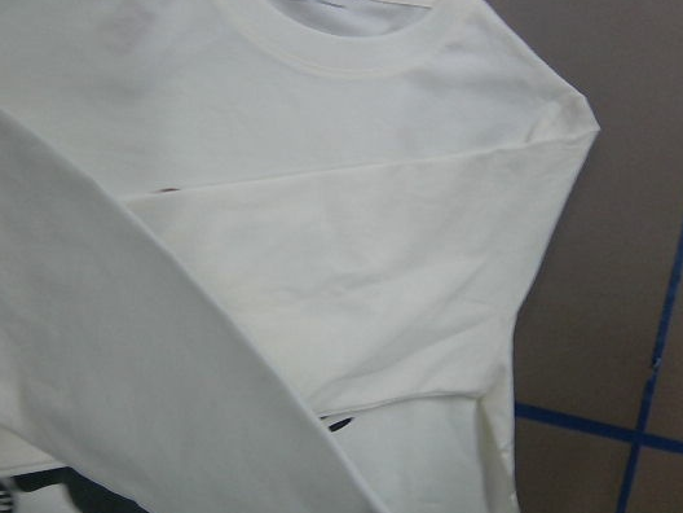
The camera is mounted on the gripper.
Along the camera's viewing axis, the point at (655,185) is 19 inches out.
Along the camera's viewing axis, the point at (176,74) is 13 inches out.
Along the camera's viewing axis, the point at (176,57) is 13 inches out.
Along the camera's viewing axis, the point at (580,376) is 18 inches out.
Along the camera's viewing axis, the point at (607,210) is 18 inches out.
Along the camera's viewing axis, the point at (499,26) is 16 inches out.
